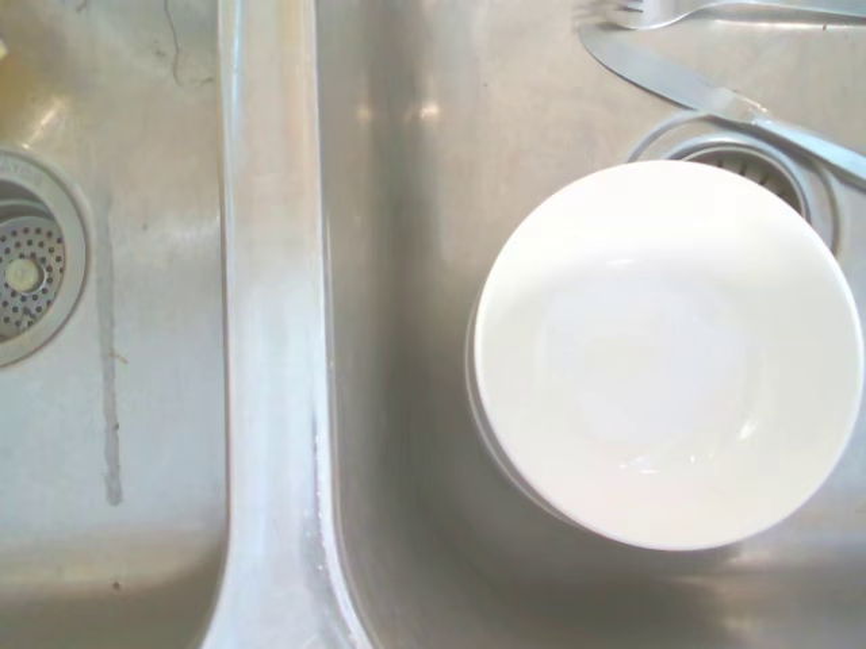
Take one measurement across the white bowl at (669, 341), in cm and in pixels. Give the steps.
Actual size ~ 15.6 cm
Opposite edges: (608, 536), (730, 173)
Apparent size = sqrt((730 - 608)**2 + (536 - 173)**2) = 383 px
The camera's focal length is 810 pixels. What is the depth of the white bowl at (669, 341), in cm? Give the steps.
Distance from the camera = focal length * actual size / apparent size = 810 * 15.6 / 383 = 33.0 cm
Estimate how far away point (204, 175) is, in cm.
44.1
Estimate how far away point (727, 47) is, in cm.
44.2
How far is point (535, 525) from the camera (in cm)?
42.6
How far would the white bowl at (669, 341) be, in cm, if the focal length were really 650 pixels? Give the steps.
Distance from the camera = focal length * actual size / apparent size = 650 * 15.6 / 383 = 26.5 cm
